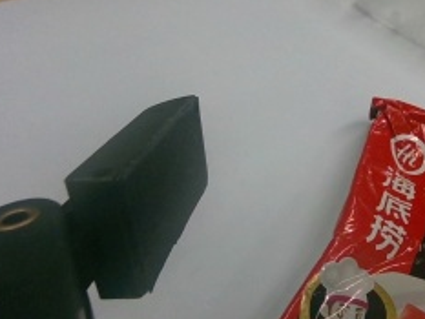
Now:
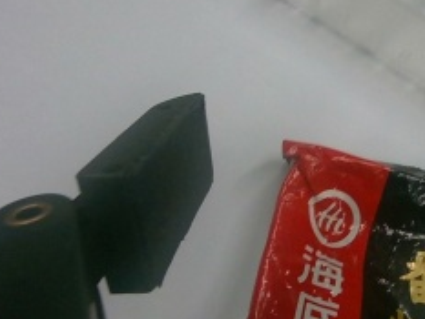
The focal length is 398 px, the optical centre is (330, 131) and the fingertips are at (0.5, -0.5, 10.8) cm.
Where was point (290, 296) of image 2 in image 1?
[377, 191]
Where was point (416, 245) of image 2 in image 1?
out of view
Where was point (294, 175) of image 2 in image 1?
[381, 120]
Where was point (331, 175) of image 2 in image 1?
[408, 123]
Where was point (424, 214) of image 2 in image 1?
out of view
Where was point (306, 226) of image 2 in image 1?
[389, 154]
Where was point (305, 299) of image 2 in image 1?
[387, 196]
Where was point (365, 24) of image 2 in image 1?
out of view
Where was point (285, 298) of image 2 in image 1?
[373, 191]
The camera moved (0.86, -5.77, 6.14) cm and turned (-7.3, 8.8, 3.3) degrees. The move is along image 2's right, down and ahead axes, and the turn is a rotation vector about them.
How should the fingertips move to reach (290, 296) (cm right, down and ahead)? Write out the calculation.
Match in image 1: (377, 191)
Lens distortion: small
Without the rotation = (377, 191) rotated by (7.3, -8.8, -3.3) degrees = (317, 139)
Shift in y = 139 - 296 = -157 px
Pixels from centre = 139 - 131 = 8 px
Depth = (focal length * move down - pixels from centre * move ahead) / shift = (398 * (-5.77) - 8 * 6.14) / (-157) = (-2296.46 - 49.12) / (-157) = -2345.58 / (-157) = 14.9 cm
Right of the camera = (x - centre x) * depth / focal length = (290 - 330) * 14.9 / 398 = -1.5 cm
Down from the camera = (y - centre y) * depth / focal length = (296 - 131) * 14.9 / 398 = 6.2 cm
Offset = (right, down, depth) - fingertips = (-1.5, 6.2, 14.9) - (0.5, -0.5, 10.8) = (-2.0, 6.7, 4.1) cm
Between the fingers? no
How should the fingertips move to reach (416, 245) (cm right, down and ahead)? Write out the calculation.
Match in image 1: out of view, so can't triangulate
Depth by eye: about 18.2 cm
Right of the camera = (x - centre x) * depth / focal length = (416 - 330) * 18.2 / 398 = 3.9 cm
Down from the camera = (y - centre y) * depth / focal length = (245 - 131) * 18.2 / 398 = 5.2 cm
Offset = (right, down, depth) - fingertips = (3.9, 5.2, 18.2) - (0.5, -0.5, 10.8) = (3.4, 5.7, 7.4) cm
Between the fingers? no
